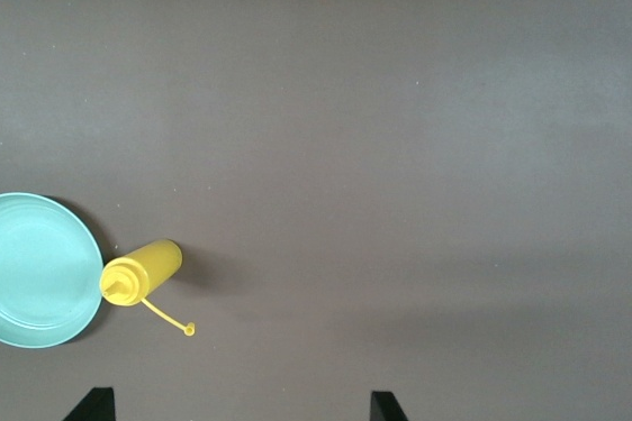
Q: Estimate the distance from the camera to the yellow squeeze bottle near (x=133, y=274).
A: About 16.0 inches from the camera.
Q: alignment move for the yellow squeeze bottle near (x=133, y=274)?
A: Translate 4.7 inches left and 0.1 inches up.
